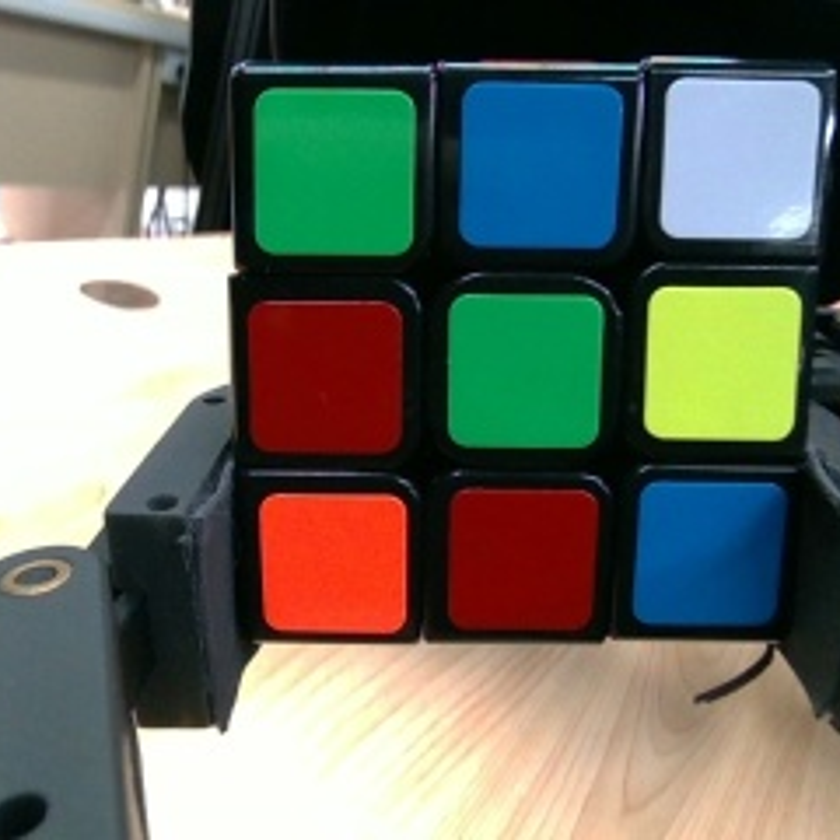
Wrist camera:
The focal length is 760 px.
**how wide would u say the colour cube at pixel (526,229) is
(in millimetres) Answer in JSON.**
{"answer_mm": 59}

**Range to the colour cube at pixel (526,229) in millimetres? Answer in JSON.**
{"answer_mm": 76}

